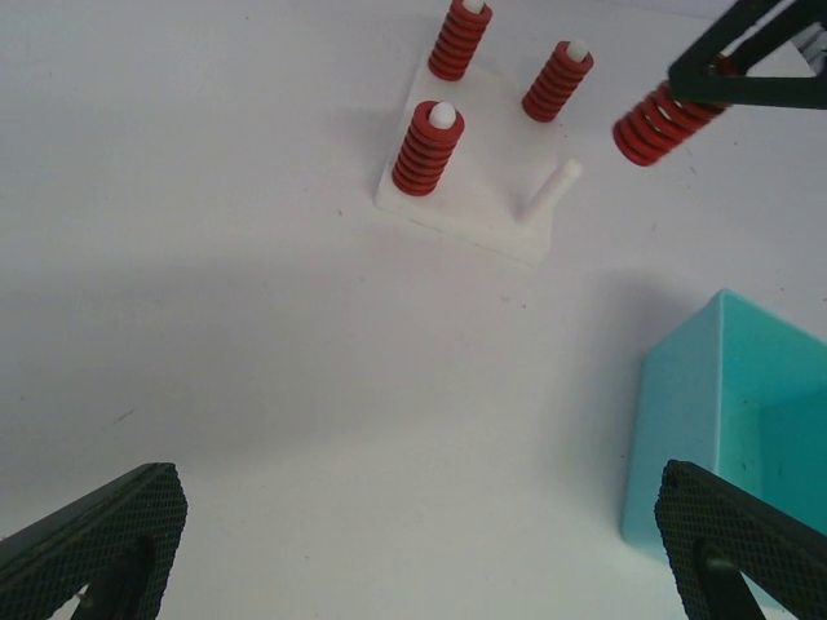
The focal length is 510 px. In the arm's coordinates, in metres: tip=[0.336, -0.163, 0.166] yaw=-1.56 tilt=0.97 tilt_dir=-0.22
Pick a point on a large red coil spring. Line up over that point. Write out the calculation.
Large red coil spring: at (463, 26)
Where the gripper would land: (305, 549)
Gap right in the image ≈ 0.068 m
Gap up in the image ≈ 0.318 m
Image right, in the arm's axes = (cos(yaw), sin(yaw)) = (cos(-1.56), sin(-1.56)) = (0.011, -1.000)
Image up, in the arm's axes = (-sin(yaw), cos(yaw)) = (1.000, 0.011)
Move = gap right · image right + gap up · image up = 0.068 · (0.011, -1.000) + 0.318 · (1.000, 0.011) = (0.319, -0.065) m
New position = tip + move = (0.336, -0.163) + (0.319, -0.065) = (0.655, -0.228) m
Length of the move = √(0.319² + (-0.065)²) = 0.326 m
Lined up to begin with (within 0.02 m)? 0.326 ≥ 0.02, so no
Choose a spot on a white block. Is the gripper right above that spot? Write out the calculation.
White block: at (504, 160)
Where the gripper would land: (305, 549)
Gap right in the image ≈ 0.115 m
Gap up in the image ≈ 0.252 m
Image right, in the arm's axes = (cos(yaw), sin(yaw)) = (cos(-1.56), sin(-1.56)) = (0.011, -1.000)
Image up, in the arm's axes = (-sin(yaw), cos(yaw)) = (1.000, 0.011)
Move = gap right · image right + gap up · image up = 0.115 · (0.011, -1.000) + 0.252 · (1.000, 0.011) = (0.253, -0.112) m
New position = tip + move = (0.336, -0.163) + (0.253, -0.112) = (0.589, -0.275) m
Length of the move = √(0.253² + (-0.112)²) = 0.277 m
Lined up (within 0.02 m)? 0.277 ≥ 0.02, so no
